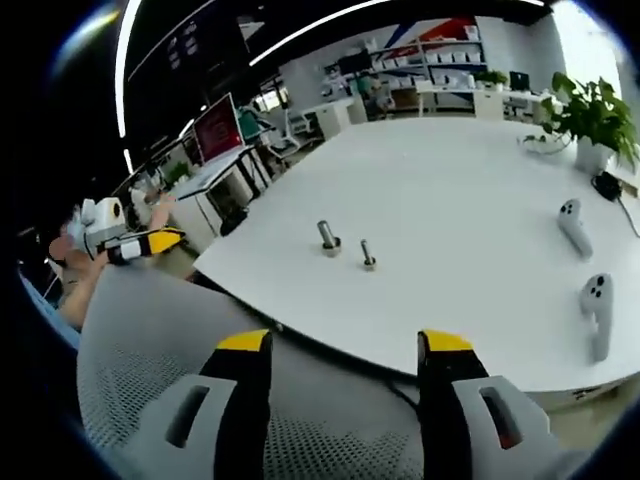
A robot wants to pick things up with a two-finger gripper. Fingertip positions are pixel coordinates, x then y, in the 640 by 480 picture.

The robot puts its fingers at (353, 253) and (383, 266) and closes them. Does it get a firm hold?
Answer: Yes

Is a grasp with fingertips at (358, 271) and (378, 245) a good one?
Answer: Yes

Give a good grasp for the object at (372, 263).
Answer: [[358, 259], [380, 256]]

